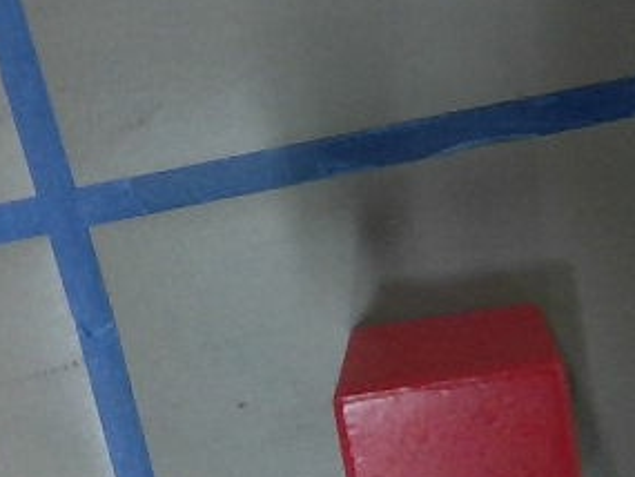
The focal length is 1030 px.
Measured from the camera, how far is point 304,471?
0.225m

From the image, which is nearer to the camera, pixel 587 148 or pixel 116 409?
pixel 587 148

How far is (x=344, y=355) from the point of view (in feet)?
0.722

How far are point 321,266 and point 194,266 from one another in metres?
0.027

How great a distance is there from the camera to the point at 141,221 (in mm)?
220

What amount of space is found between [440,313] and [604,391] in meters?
0.039

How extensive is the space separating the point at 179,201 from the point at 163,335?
29 millimetres

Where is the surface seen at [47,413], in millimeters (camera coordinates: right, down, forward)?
(-57, 37, 231)

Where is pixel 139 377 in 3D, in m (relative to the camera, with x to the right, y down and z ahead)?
(-0.037, 0.030, 0.227)

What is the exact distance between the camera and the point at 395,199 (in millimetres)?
214

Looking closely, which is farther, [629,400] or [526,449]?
[629,400]

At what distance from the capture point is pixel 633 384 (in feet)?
0.707

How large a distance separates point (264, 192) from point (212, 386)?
0.143 ft

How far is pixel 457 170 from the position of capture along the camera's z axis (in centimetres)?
21.2

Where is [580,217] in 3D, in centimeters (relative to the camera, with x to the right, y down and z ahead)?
(5.4, -0.4, 21.0)

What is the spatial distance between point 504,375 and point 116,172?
3.54 inches

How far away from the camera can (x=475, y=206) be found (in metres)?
0.212

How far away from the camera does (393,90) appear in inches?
8.26

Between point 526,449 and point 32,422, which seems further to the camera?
point 32,422

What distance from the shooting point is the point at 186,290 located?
22.2 centimetres

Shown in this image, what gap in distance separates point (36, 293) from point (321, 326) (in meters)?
0.060
